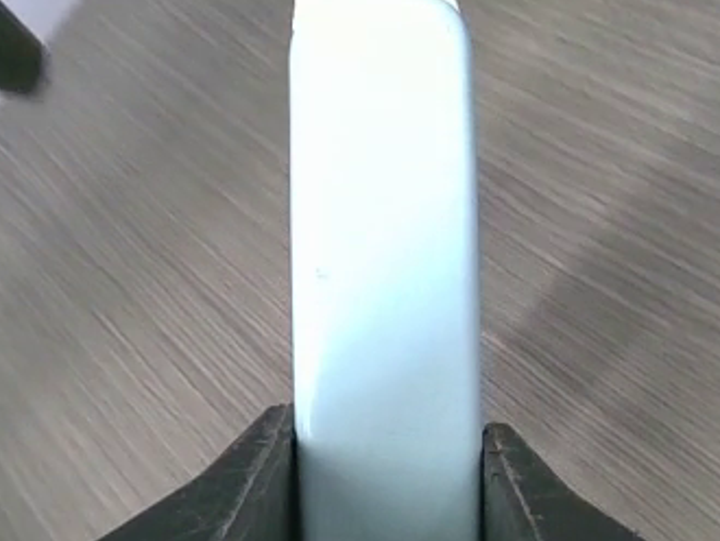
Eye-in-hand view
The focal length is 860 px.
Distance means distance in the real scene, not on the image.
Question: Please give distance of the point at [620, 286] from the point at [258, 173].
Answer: 0.182 metres.

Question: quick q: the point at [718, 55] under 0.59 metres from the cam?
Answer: Yes.

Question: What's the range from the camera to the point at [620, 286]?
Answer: 0.288 metres.

